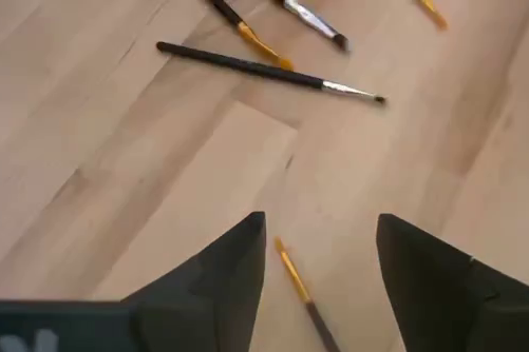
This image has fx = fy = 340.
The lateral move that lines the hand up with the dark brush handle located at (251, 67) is 3.6 centimetres left.
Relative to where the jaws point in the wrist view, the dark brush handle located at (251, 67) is 5.3 centimetres up.
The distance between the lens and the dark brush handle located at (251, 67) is 20.1 centimetres.
